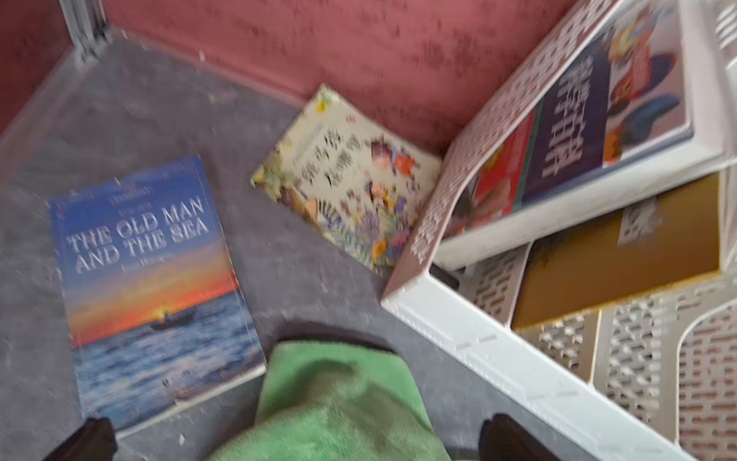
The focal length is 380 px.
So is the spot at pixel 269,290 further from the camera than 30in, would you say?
no
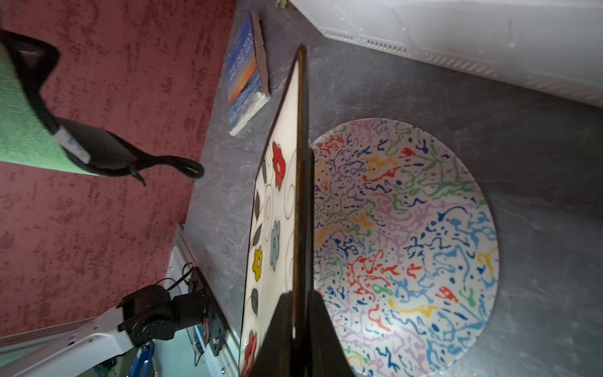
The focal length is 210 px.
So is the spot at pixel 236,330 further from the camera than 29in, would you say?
no
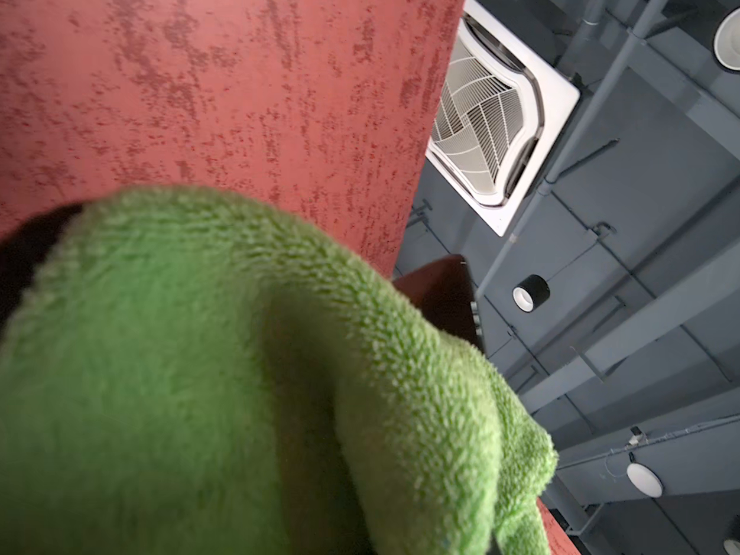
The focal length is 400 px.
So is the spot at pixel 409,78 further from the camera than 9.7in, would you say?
yes
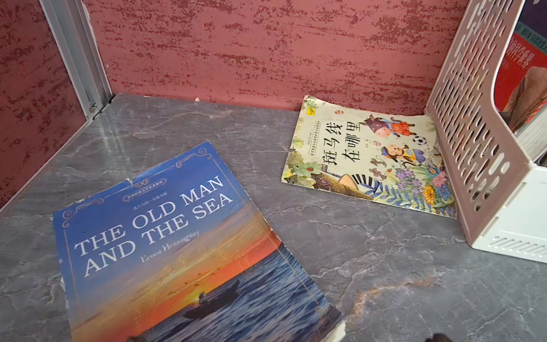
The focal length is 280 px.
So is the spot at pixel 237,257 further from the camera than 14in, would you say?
no
